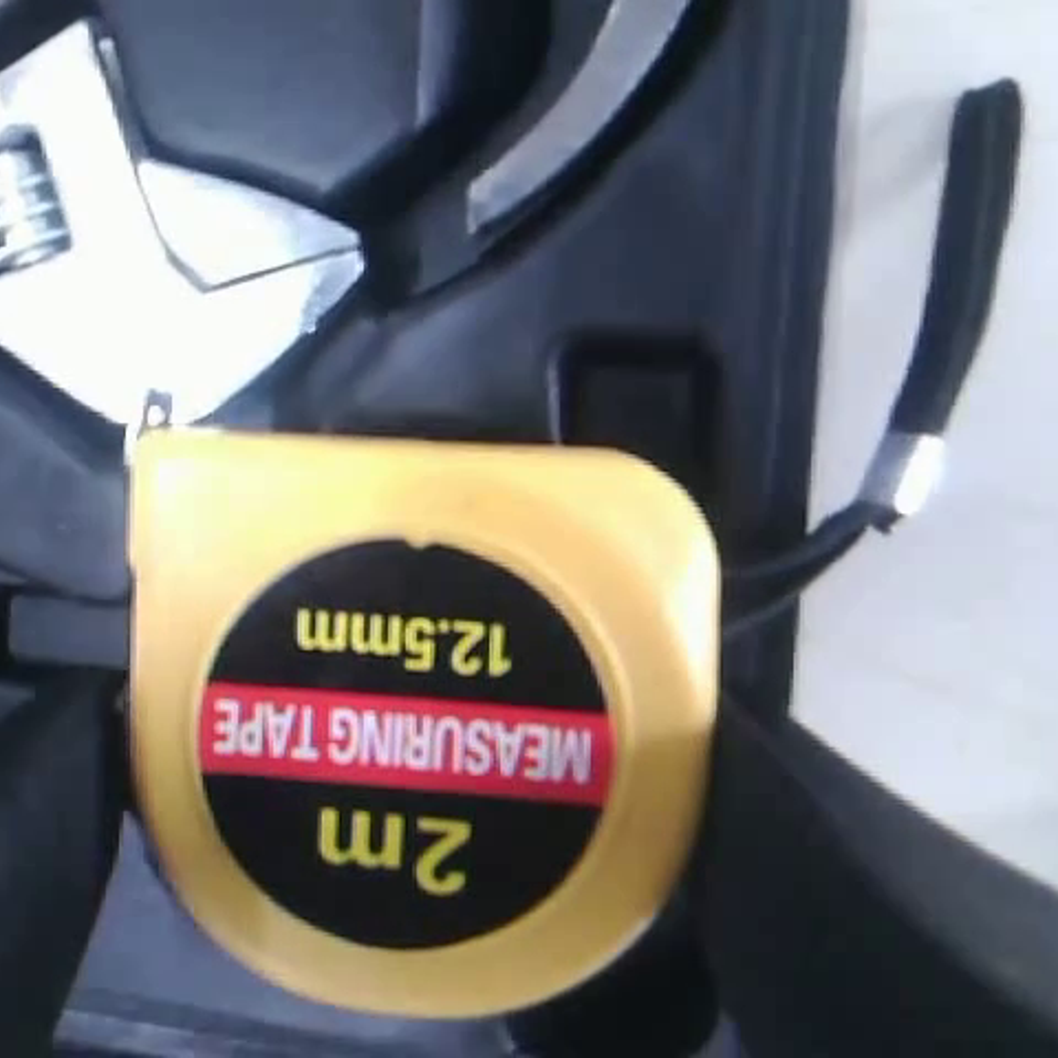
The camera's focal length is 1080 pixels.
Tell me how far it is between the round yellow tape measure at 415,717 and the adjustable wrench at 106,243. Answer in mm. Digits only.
80
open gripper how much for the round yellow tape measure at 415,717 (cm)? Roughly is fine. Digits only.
5
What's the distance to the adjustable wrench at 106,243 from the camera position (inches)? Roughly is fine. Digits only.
6
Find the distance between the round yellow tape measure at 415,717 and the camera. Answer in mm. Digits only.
98
